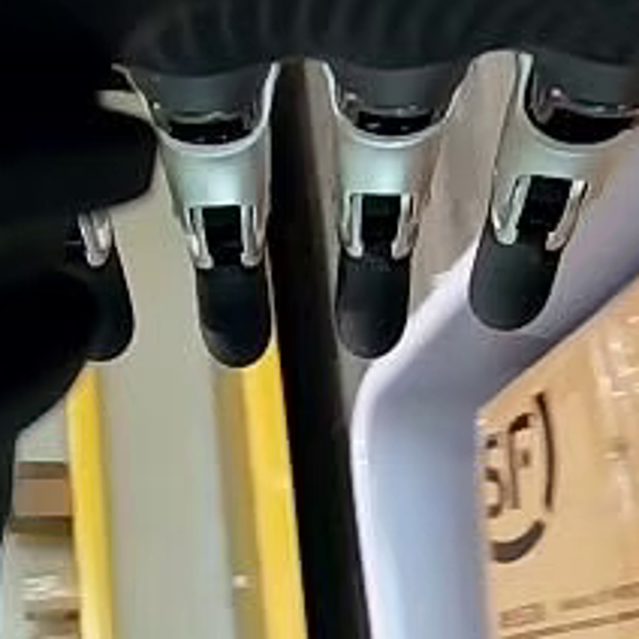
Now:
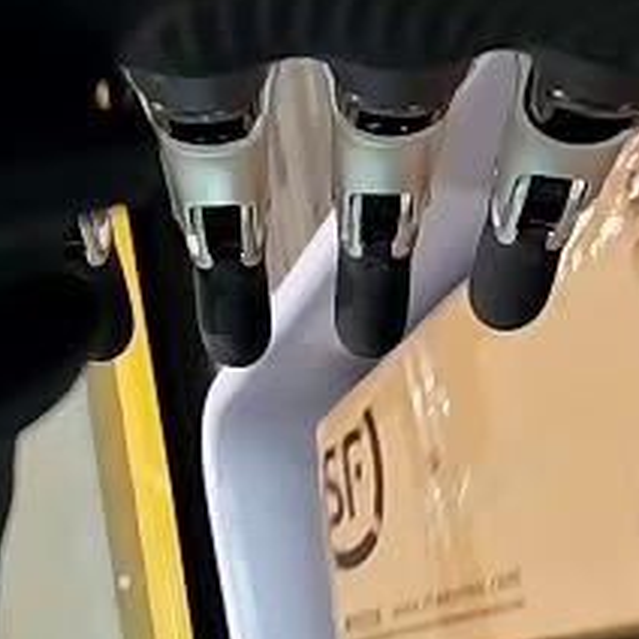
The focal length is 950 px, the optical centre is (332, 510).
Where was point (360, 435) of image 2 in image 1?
[529, 421]
